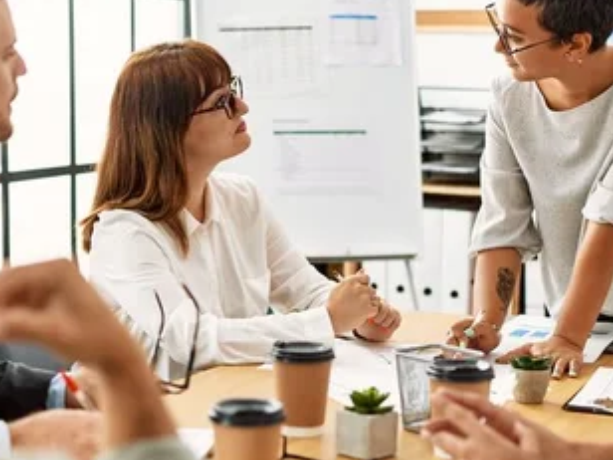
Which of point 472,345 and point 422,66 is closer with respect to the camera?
point 472,345

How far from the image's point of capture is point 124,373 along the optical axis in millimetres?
1031

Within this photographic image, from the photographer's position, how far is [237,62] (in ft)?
12.4

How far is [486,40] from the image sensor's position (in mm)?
4904

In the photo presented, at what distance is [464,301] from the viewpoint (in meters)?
4.62

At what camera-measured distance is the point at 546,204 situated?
2.72 m

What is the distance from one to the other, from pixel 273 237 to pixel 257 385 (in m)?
0.68

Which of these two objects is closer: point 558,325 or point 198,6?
point 558,325

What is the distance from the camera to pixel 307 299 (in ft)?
8.85

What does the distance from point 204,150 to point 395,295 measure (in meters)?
2.52

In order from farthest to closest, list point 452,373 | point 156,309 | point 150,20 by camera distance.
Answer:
point 150,20 → point 156,309 → point 452,373

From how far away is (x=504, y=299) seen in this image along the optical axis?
2.67 m

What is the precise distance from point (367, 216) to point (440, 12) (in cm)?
140

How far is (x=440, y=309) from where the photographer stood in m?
4.72

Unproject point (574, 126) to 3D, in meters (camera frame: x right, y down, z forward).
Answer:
(0.54, -0.21, 2.64)

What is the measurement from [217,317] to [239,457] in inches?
37.2

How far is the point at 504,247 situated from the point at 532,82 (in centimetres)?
35

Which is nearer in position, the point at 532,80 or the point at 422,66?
the point at 532,80

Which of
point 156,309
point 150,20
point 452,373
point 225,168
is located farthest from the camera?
point 150,20

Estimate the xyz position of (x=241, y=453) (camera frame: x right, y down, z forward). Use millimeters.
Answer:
(-74, 254, 1481)

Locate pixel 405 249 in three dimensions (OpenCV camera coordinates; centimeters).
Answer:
(30, 6, 393)

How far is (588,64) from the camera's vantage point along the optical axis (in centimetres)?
259

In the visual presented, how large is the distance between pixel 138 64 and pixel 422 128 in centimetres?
224
